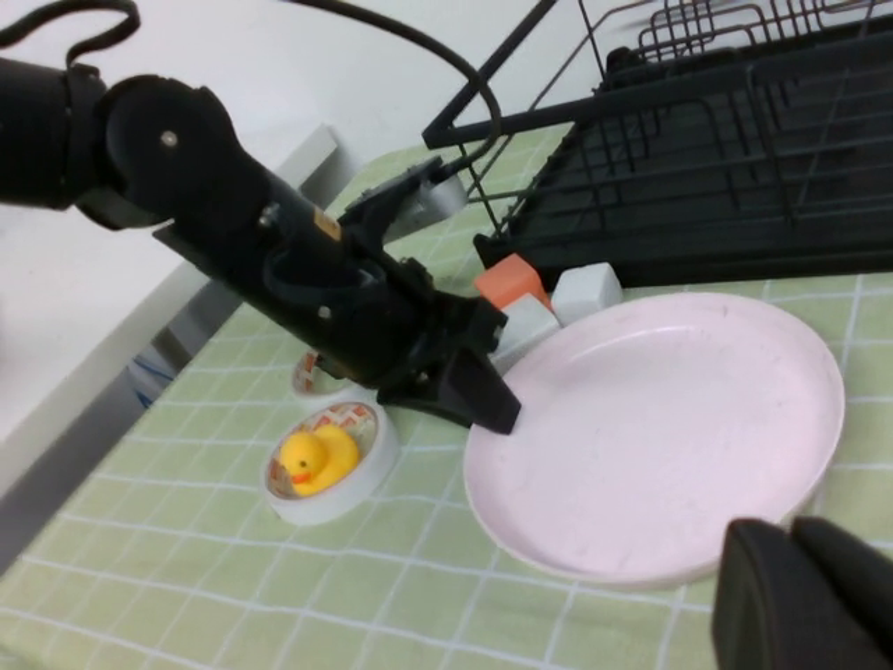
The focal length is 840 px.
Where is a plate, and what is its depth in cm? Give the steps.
Pixel: (656, 434)
Opposite edges: (496, 542), (813, 331)
Span in the image = √((813 - 496)² + (542 - 331)²) = 381 px
Physical span ≈ 19.4 cm
Depth = focal length · physical span / span in the image = 840 · 19.4 / 381 = 42.8 cm
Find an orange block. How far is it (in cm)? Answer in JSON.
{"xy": [509, 284], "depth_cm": 53.6}
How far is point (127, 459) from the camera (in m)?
0.65
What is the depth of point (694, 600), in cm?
36.4
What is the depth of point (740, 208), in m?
0.50
